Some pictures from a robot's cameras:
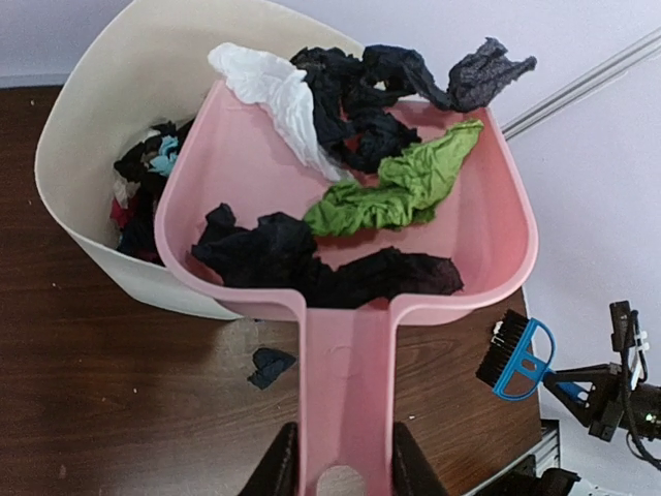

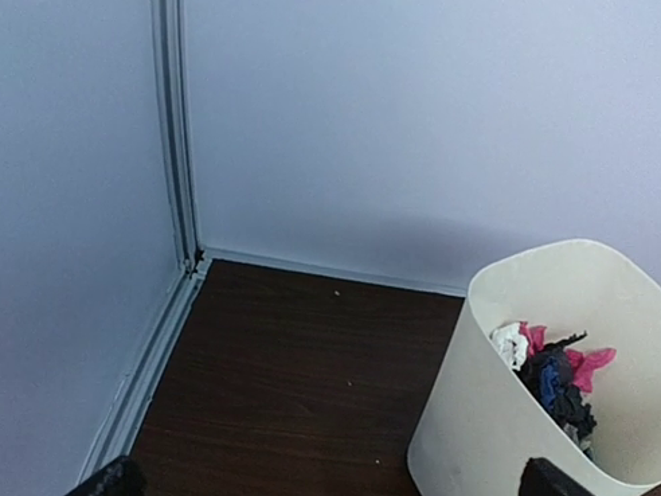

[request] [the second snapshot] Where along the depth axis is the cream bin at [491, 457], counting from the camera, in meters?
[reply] Roughly 0.293 m
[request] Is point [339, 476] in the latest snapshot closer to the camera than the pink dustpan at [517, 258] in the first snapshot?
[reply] Nope
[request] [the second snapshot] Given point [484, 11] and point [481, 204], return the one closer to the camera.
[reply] Point [484, 11]
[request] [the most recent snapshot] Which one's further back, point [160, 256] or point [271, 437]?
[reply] Point [160, 256]
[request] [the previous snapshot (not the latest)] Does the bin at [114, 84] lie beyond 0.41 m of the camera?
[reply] Nope
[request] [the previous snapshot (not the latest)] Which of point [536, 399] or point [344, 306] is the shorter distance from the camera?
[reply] Point [344, 306]
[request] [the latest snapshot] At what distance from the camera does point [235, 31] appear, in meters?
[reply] Roughly 0.516 m
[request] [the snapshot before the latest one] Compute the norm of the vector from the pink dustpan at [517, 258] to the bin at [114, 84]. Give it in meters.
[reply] Roughly 0.258 m
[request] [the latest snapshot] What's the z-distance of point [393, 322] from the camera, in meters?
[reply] Roughly 0.637 m
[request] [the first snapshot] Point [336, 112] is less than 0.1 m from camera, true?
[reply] Nope
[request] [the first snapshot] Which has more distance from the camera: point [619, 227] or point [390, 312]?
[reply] Point [619, 227]
